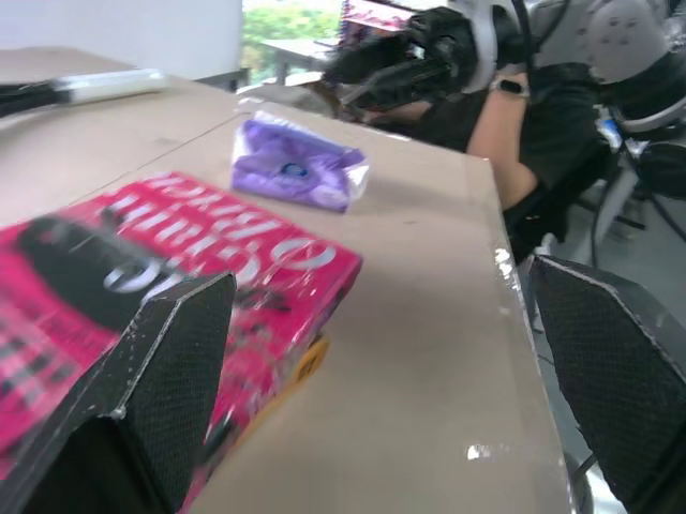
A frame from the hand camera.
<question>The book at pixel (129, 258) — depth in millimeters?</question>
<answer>The depth is 205 mm.</answer>
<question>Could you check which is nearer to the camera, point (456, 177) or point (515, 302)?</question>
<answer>Closer: point (515, 302)</answer>
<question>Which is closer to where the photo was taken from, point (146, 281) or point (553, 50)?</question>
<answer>point (146, 281)</answer>
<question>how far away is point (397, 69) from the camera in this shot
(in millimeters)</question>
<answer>302 mm.</answer>
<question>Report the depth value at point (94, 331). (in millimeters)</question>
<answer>Maybe 163 mm.</answer>
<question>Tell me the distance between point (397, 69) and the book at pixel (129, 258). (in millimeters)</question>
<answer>Close to 221 mm.</answer>
